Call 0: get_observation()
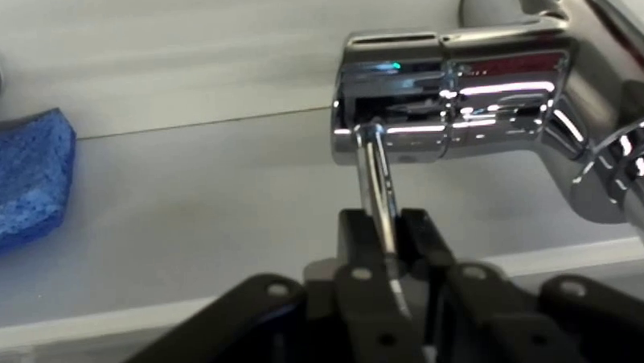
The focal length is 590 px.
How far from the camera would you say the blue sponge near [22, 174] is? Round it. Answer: Roughly 23 centimetres
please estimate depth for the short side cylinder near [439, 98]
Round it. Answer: Roughly 21 centimetres
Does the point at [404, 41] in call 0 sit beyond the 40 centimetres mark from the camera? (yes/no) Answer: No
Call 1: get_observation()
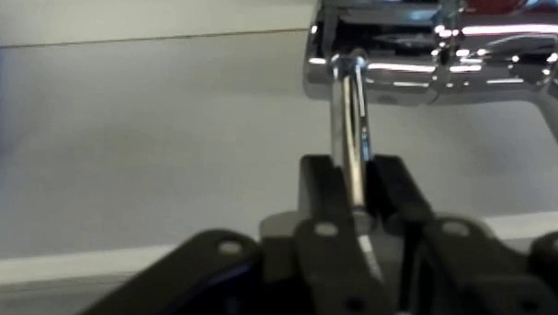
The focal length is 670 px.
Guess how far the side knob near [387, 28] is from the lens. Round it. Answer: Roughly 20 centimetres
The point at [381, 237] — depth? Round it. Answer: Roughly 16 centimetres
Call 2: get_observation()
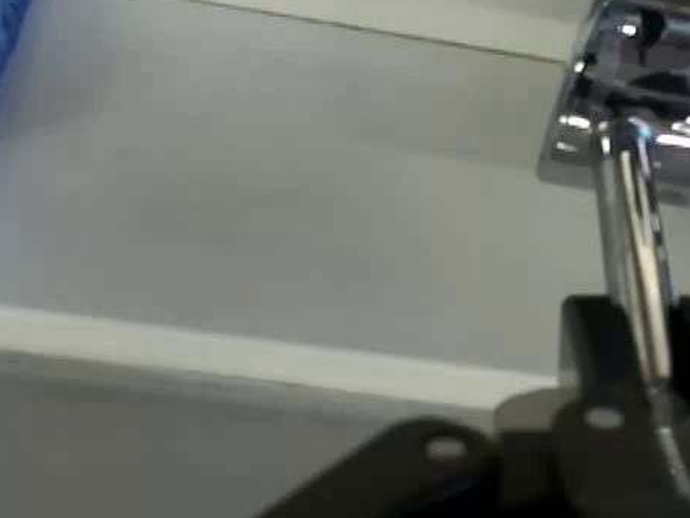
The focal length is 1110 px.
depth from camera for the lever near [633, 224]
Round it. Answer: Roughly 18 centimetres
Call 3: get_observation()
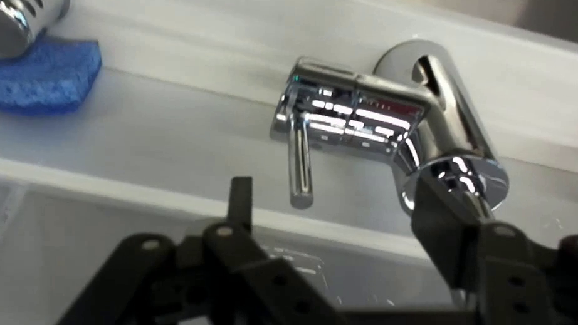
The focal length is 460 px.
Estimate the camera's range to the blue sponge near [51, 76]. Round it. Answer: Roughly 25 centimetres
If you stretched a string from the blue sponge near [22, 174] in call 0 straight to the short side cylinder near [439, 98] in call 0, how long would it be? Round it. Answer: Roughly 16 centimetres
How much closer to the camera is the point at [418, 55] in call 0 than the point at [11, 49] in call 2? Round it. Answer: 4 centimetres
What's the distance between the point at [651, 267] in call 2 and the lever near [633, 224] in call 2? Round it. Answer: Roughly 1 centimetre
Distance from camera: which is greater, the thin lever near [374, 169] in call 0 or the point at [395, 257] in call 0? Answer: The thin lever near [374, 169] in call 0
